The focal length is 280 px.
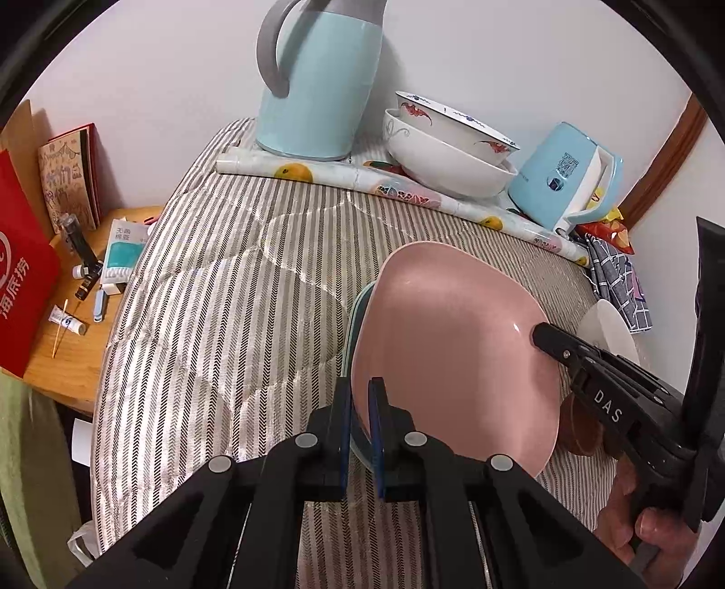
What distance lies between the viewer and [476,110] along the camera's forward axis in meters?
0.342

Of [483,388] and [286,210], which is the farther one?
[286,210]

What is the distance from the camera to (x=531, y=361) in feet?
0.573

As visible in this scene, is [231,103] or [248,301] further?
[231,103]

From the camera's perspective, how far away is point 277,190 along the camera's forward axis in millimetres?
248

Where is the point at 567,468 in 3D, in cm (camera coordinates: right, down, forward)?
(20.1, 14.8, 18.0)

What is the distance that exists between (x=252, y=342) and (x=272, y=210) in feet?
0.429

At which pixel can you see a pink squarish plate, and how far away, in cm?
(452, 354), 17.0 cm

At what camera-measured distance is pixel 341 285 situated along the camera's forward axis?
0.213 m

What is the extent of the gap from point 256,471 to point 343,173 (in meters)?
0.272

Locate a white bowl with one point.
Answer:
[606, 325]

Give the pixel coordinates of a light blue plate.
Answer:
[357, 313]

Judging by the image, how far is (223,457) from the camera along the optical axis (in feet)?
0.213

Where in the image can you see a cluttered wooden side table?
[74,353]

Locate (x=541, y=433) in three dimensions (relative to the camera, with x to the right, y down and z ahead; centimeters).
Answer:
(12.1, 7.9, 14.3)

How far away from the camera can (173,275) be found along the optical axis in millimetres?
174

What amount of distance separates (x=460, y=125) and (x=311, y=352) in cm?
26.7

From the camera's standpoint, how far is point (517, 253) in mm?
326

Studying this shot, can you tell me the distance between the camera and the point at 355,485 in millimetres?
141

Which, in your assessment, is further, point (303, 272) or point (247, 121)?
point (247, 121)

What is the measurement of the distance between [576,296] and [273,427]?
0.444 meters
